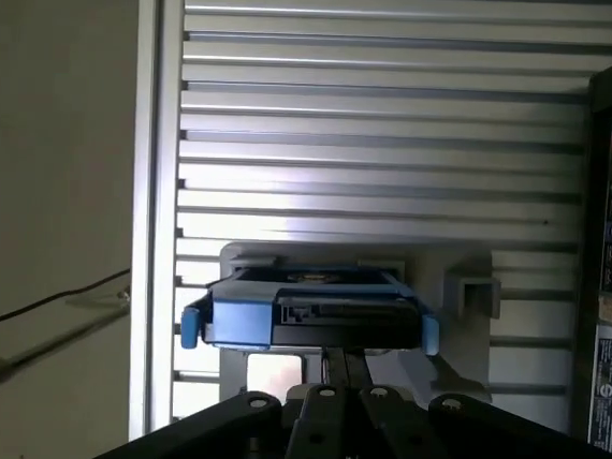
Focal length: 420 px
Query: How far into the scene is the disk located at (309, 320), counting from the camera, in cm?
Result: 18.9cm
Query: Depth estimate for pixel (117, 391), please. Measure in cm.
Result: 117.9cm
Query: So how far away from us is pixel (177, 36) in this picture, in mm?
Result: 344mm
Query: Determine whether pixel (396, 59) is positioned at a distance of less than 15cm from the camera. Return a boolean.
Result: false
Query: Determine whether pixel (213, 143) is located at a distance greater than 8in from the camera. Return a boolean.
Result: true
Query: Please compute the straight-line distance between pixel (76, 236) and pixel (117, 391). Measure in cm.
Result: 45.1cm
